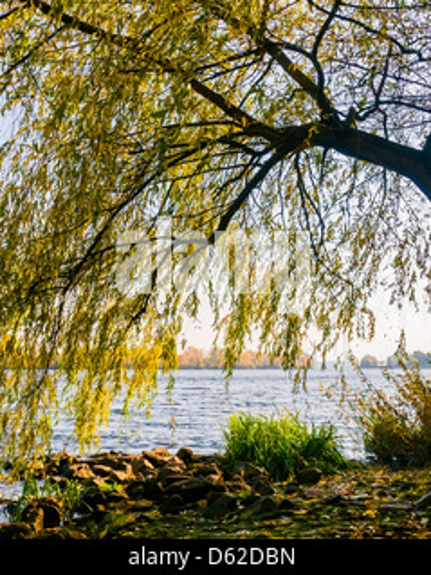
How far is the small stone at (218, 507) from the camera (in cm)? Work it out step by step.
Opposite edges: (205, 506), (237, 506)
True size ≈ 30.0 cm
Size in pixels = 237 − 205 = 32 px
Focal length ≈ 640 px
Distance = focal length × true size ÷ size in pixels = 640 × 30.0 ÷ 32 = 600.0 cm
